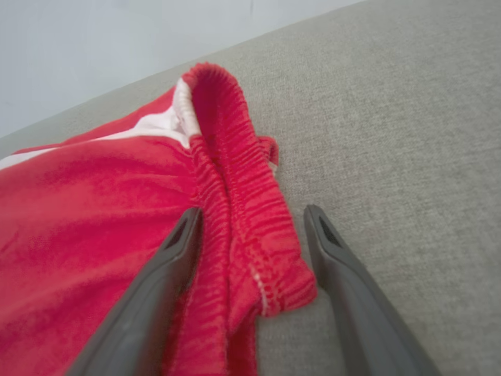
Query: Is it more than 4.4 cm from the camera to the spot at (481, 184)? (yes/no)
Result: yes
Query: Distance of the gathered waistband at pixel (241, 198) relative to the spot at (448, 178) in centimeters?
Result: Roughly 7.3 cm in a straight line.
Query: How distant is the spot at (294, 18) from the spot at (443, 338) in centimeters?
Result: The distance is about 46.1 cm.
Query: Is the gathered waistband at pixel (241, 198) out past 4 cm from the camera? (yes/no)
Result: yes
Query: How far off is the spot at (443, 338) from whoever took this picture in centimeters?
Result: The spot at (443, 338) sits about 5.9 cm away.
